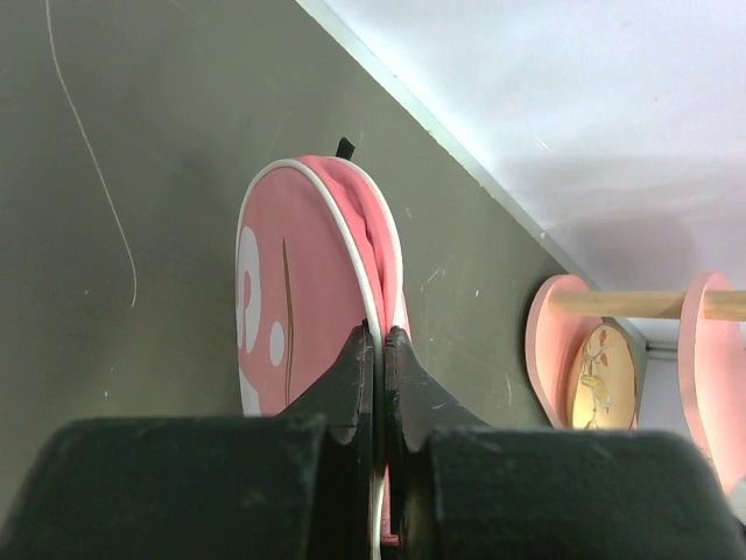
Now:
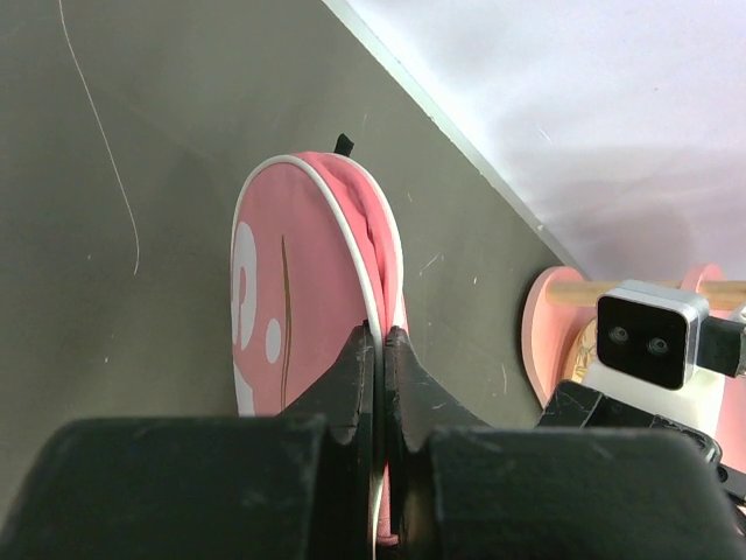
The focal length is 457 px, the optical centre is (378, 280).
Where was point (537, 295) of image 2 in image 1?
[541, 305]
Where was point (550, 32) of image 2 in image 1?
[547, 45]
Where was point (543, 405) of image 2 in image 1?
[549, 416]
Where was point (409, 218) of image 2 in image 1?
[409, 234]
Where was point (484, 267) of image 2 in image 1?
[486, 279]
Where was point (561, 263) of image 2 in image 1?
[564, 271]
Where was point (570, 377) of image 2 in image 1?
[575, 386]
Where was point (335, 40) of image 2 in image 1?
[329, 59]
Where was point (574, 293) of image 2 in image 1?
[577, 302]
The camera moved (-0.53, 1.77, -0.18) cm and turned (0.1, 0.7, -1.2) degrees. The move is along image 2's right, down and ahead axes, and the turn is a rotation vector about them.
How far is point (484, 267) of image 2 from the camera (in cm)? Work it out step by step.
Match in image 1: (486, 279)
Lens distortion: small
Without the rotation = (486, 279) rotated by (-0.1, -0.7, 1.2) degrees = (480, 282)
Shift in y = 282 - 267 = 15 px
Pixels from centre = 282 - 280 = 2 px
Depth = (focal length * move down - pixels from centre * move ahead) / shift = (457 * 1.77 - 2 * (-0.18)) / 15 = (808.89 - (-0.36)) / 15 = 809.25 / 15 = 54.0 cm
